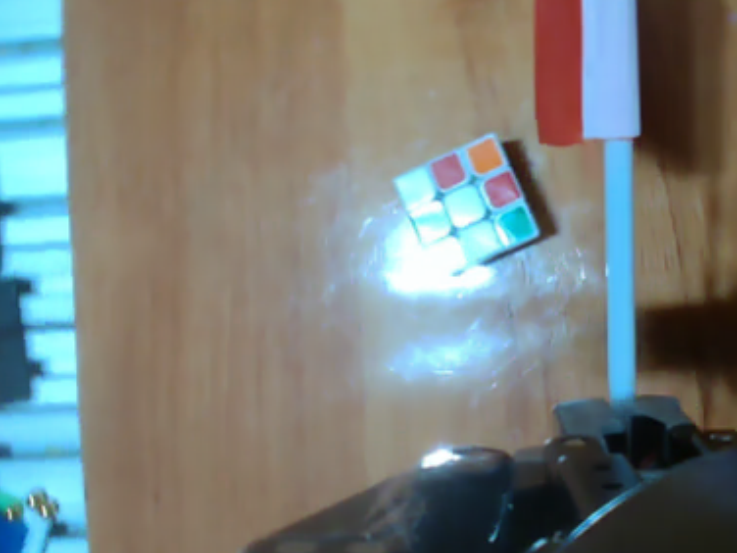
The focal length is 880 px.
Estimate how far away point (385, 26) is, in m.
0.490
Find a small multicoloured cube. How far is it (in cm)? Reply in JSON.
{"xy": [463, 201], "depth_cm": 42.6}
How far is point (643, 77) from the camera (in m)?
0.473
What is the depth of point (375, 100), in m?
0.490
